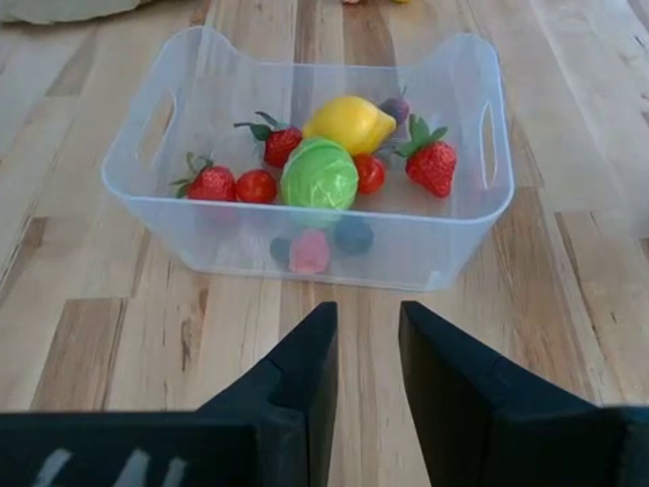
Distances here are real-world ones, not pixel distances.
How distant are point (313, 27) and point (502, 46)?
17.2 cm

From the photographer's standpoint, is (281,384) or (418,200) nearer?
(281,384)

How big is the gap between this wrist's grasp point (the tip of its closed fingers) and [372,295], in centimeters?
15.3

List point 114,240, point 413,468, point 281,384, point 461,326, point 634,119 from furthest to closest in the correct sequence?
point 634,119, point 114,240, point 461,326, point 413,468, point 281,384

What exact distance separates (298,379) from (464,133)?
27.8 cm

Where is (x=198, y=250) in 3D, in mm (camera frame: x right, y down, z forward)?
(-71, 4, 250)

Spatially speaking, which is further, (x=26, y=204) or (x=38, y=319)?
(x=26, y=204)

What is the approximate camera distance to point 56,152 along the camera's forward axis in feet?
1.112

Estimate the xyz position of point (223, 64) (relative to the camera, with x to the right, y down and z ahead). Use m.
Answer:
(-0.070, -0.125, 0.308)

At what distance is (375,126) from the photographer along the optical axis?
28.4 cm

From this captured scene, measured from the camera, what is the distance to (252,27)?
0.416m

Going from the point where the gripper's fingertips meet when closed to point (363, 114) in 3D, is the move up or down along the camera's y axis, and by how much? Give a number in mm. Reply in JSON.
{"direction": "up", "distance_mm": 102}

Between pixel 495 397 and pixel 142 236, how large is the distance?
0.897 ft

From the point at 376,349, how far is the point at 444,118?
7.09 inches

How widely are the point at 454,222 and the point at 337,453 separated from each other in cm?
12.6

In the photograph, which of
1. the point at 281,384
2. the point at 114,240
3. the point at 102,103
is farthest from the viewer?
the point at 102,103

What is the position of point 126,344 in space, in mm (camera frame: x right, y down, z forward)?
(-113, 57, 252)

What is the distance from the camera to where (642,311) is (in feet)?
0.807

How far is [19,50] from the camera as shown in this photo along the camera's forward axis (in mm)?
413

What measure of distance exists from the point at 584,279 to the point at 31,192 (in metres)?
0.375

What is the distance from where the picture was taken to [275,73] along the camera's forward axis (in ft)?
1.012

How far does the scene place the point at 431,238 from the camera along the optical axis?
0.211 metres

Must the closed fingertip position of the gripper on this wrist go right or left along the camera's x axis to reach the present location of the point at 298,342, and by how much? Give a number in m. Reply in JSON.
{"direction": "left", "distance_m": 0.017}

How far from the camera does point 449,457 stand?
2.89 inches

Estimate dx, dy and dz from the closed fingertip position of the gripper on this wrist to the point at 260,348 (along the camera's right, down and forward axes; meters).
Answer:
(-0.048, 0.039, 0.138)

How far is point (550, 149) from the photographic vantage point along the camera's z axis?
0.315 m

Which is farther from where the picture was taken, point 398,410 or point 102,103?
point 102,103
